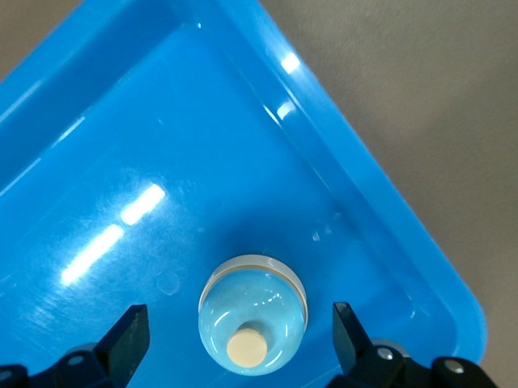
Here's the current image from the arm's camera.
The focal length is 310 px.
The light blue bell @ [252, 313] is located 0.4 inches from the end effector's fingertips.
